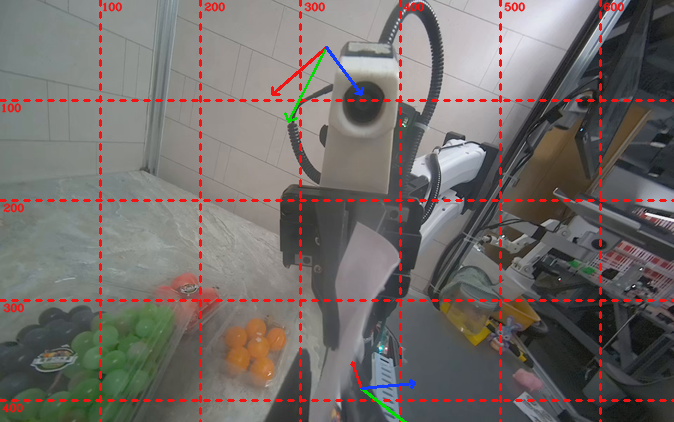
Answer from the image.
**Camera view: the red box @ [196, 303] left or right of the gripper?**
Left

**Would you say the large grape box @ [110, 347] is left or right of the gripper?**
Left

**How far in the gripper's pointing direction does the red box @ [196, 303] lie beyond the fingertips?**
19.5cm

